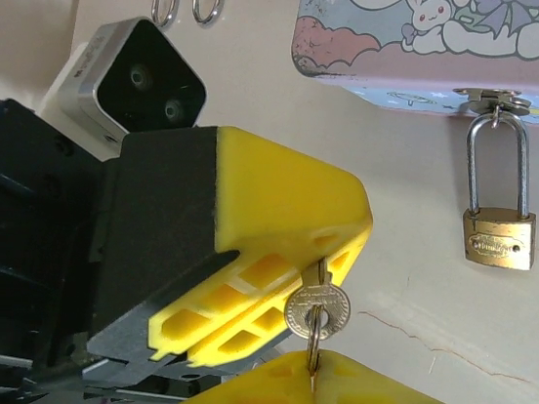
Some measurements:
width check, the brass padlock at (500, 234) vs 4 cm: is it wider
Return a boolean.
False
